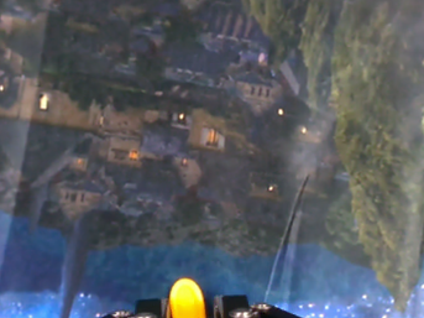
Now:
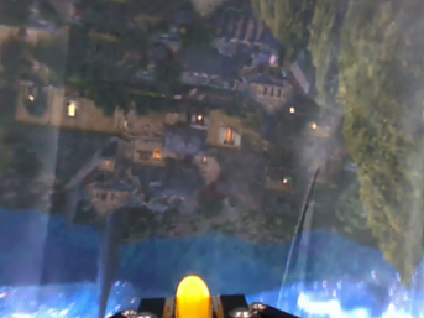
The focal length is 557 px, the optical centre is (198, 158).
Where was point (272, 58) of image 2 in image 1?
[261, 56]
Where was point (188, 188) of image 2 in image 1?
[165, 192]
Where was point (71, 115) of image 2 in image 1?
[42, 108]
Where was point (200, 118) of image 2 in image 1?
[182, 116]
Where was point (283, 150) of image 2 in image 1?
[270, 154]
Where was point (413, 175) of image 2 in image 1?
[410, 187]
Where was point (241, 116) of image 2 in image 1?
[226, 117]
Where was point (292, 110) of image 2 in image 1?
[280, 112]
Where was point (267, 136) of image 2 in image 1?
[253, 139]
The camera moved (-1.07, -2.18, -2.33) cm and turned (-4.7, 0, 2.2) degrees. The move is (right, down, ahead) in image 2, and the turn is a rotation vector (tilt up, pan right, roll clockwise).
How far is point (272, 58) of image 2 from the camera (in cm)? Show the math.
In image 1: (261, 56)
Lens distortion: small
Corrected for the turn = (261, 56) rotated by (4.7, 0, -2.2) degrees = (257, 6)
Parallax in y = 6 - 58 = -52 px
Pixels from centre = 6 - 158 = -152 px
Depth = (focal length * move down - pixels from centre * move ahead) / parallax = (557 * (-2.18) - (-152) * (-2.33)) / (-52) = (-1214.26 - 354.16) / (-52) = -1568.42 / (-52) = 30.2 cm
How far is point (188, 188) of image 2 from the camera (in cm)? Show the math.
In image 1: (165, 192)
Lens distortion: small
Corrected for the turn = (165, 192) rotated by (4.7, 0, -2.2) degrees = (166, 148)
Parallax in y = 148 - 188 = -40 px
Pixels from centre = 148 - 158 = -10 px
Depth = (focal length * move down - pixels from centre * move ahead) / parallax = (557 * (-2.18) - (-10) * (-2.33)) / (-40) = (-1214.26 - 23.3) / (-40) = -1237.56 / (-40) = 30.9 cm
